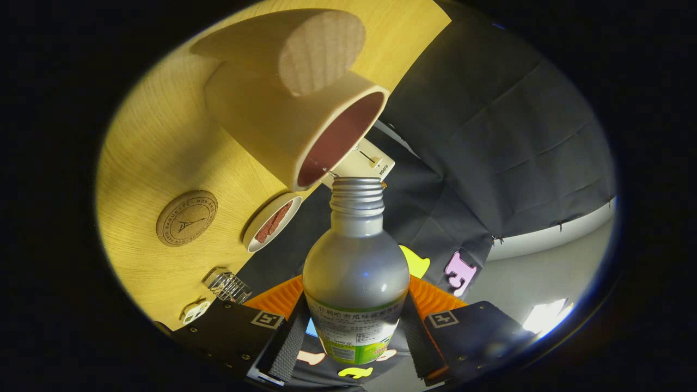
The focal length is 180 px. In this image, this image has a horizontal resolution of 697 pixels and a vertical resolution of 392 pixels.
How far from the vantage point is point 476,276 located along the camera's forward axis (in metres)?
0.972

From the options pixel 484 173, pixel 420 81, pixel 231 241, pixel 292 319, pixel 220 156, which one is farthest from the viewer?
pixel 484 173

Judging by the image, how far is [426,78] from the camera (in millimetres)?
580

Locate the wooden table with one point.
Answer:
(158, 147)

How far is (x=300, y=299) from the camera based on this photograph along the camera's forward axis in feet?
0.310

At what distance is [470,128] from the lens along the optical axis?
2.201 feet

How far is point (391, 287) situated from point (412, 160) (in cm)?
99.0

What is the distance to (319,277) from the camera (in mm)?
85

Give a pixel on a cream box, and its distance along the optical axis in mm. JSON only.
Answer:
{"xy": [366, 160], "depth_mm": 425}

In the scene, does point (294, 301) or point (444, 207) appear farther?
point (444, 207)

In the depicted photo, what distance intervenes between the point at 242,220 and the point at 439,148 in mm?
969

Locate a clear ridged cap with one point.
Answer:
[227, 285]

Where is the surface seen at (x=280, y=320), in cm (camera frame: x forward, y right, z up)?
(6.2, -3.5, -6.4)

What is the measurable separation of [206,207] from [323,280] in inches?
5.37

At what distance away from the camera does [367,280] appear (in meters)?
0.080

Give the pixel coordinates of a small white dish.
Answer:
(272,222)

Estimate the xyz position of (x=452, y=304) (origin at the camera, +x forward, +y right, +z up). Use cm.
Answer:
(7.9, 6.0, -7.0)

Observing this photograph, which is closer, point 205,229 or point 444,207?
point 205,229

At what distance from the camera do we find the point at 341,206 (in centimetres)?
9.0

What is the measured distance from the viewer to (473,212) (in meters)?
1.047

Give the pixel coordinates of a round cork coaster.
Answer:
(187, 218)

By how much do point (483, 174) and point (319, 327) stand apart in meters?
1.098

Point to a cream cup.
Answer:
[283, 122]
